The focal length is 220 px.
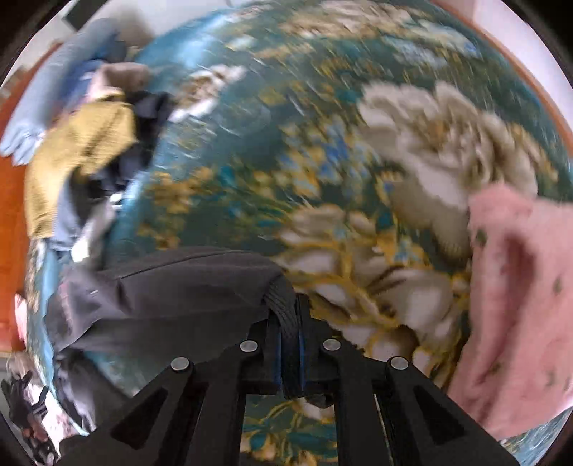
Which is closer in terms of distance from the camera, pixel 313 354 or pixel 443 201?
pixel 313 354

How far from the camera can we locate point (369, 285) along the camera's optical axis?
0.170 meters

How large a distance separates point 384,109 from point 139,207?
0.349 m

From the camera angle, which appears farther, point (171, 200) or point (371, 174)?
point (171, 200)

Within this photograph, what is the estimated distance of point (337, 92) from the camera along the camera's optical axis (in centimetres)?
22.3

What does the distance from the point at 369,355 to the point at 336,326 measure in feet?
0.126

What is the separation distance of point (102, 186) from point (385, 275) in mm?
395

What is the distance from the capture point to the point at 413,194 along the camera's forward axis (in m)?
0.176

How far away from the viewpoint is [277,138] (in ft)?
0.739

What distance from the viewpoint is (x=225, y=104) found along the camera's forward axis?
264mm

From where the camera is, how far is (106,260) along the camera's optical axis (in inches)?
10.38

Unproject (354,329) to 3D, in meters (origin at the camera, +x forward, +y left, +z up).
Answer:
(0.165, -0.056, -0.068)

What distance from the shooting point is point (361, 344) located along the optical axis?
0.161 meters

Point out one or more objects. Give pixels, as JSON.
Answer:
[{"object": "pink fleece garment", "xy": [519, 298]}]

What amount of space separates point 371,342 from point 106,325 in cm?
33.5

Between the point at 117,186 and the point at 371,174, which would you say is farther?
the point at 117,186

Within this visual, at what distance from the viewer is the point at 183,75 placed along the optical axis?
332 mm

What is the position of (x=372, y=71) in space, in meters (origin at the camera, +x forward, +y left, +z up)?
(0.220, -0.122, 0.249)
